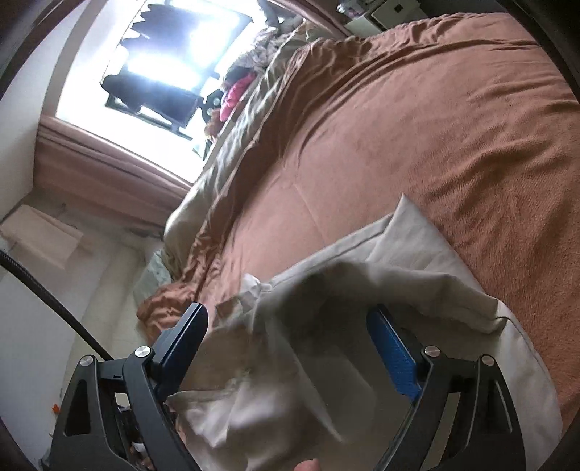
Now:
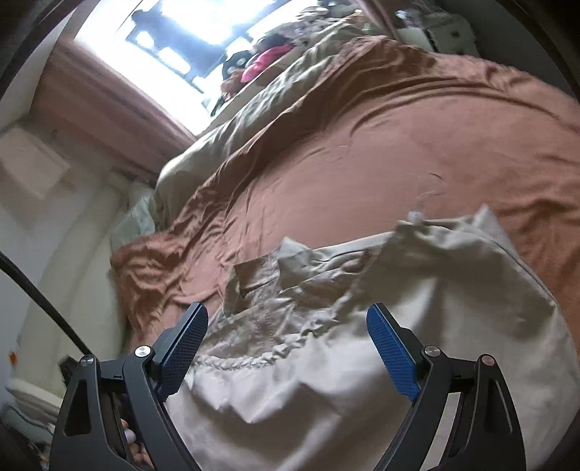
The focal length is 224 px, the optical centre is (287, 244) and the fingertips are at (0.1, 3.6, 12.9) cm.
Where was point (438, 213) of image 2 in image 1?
[364, 220]
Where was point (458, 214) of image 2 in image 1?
[381, 215]
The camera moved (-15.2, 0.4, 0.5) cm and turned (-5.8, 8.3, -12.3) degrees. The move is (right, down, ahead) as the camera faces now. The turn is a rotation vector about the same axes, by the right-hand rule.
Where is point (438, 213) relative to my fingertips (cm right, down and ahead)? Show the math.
In image 1: (364, 220)
Lens distortion: too large to triangulate
Estimated depth: about 26.5 cm
Right of the camera: about 21.6 cm
Down from the camera: about -4.4 cm
Offset = (right, down, depth) - fingertips = (21.6, -4.4, 26.5) - (0.1, 3.6, 12.9) = (21.5, -8.0, 13.6) cm
If I closed now, would that point be between the fingertips? no
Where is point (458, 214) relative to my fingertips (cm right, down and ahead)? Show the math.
In image 1: (381, 215)
Lens distortion: too large to triangulate
Estimated depth: about 23.9 cm
Right of the camera: about 23.3 cm
Down from the camera: about -4.1 cm
Offset = (right, down, depth) - fingertips = (23.3, -4.1, 23.9) - (0.1, 3.6, 12.9) = (23.2, -7.7, 11.0) cm
If I closed now, would that point be between the fingertips? no
